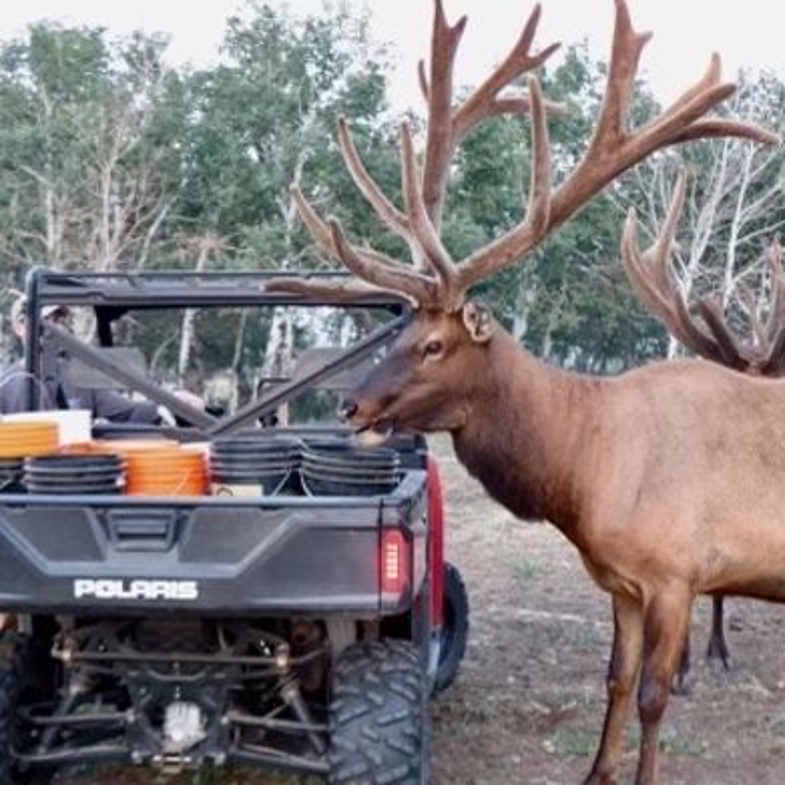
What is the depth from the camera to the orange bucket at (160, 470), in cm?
442.6
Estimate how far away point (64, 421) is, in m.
5.016
